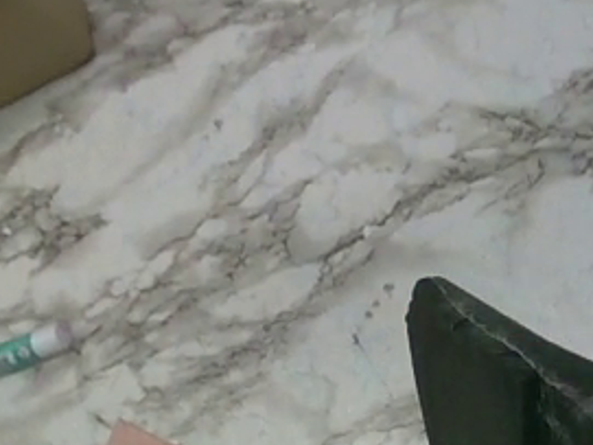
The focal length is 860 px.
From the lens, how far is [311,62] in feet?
1.88

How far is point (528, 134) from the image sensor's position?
50.5 cm

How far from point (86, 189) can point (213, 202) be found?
0.11 metres

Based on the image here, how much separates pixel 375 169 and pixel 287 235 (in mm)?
68

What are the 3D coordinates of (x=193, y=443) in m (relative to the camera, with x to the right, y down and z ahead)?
(-0.064, 0.136, 0.529)

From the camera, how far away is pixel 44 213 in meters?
0.62

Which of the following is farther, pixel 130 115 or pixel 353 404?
pixel 130 115

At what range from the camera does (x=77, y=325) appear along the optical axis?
584 millimetres

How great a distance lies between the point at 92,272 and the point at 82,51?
16.9 cm

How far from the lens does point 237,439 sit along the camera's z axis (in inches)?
20.45

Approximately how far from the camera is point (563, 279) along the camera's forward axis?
1.567ft

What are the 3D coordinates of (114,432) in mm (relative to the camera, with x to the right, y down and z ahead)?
(-118, 136, 551)

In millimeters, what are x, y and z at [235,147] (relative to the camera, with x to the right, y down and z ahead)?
(-42, -50, 576)

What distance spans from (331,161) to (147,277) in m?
0.15

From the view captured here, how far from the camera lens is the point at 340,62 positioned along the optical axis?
56.3 centimetres

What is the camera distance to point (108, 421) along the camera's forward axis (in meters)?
0.55

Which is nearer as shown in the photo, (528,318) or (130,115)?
(528,318)

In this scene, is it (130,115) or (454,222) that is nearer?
(454,222)

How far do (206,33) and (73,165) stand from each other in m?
0.14

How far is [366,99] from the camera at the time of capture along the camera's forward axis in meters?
0.55

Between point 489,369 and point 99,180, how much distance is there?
0.53 metres
